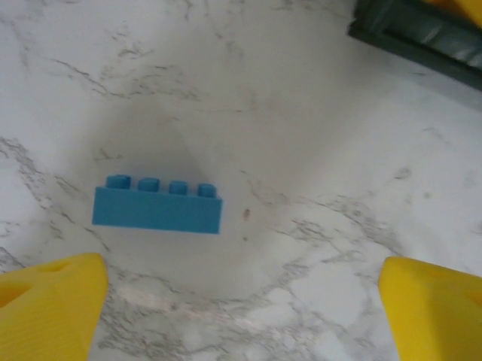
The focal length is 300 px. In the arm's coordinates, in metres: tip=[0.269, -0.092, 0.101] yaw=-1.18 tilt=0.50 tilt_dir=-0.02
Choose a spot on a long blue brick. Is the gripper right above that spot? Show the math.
Long blue brick: at (146, 206)
Spot straight below the gripper: (218, 228)
Gap right in the picture: about -0.036 m
Gap up in the picture: about 0.013 m
Picture right, in the arm's axes = (cos(yaw), sin(yaw)) = (cos(-1.18), sin(-1.18)) = (0.381, -0.925)
Picture up, in the arm's axes = (-sin(yaw), cos(yaw)) = (0.925, 0.381)
Move = gap right * picture right + gap up * picture up = -0.036 * (0.381, -0.925) + 0.013 * (0.925, 0.381) = (-0.002, 0.038) m
New position = tip + move = (0.269, -0.092) + (-0.002, 0.038) = (0.267, -0.054) m
Distance to move = sqrt((-0.002)^2 + 0.038^2) = 0.038 m
Lined up (within 0.02 m)? 0.038 >= 0.02, so no
